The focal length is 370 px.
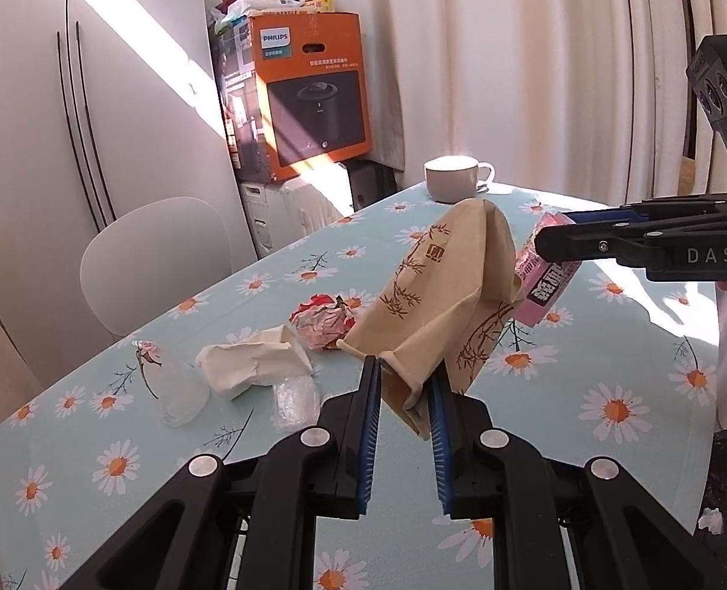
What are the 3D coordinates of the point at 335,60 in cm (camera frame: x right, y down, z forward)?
(-11.1, -76.5, 102.5)

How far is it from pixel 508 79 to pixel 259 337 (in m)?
0.96

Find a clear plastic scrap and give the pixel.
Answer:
(296, 401)

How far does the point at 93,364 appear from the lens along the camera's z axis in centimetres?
38.3

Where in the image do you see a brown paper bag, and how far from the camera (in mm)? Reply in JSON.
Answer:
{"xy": [444, 300], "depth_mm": 118}

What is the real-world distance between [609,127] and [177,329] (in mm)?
1023

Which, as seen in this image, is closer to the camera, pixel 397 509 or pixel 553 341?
pixel 397 509

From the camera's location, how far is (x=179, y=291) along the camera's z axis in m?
0.81

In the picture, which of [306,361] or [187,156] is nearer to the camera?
[306,361]

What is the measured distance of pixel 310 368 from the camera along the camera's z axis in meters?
0.32

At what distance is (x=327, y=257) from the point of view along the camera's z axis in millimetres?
524

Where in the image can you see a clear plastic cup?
(177, 396)

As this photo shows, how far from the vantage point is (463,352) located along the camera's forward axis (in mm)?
118

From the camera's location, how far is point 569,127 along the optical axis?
0.77m

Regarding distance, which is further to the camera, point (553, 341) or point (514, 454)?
point (553, 341)

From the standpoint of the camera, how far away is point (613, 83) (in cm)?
63.0

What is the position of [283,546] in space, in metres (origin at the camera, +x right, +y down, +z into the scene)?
(-0.014, 0.041, 0.049)

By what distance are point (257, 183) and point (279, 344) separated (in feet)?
3.33

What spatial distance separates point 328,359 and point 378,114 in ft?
3.93

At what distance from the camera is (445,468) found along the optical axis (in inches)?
2.86

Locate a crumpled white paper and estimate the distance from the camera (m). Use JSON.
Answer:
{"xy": [254, 366], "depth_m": 0.307}
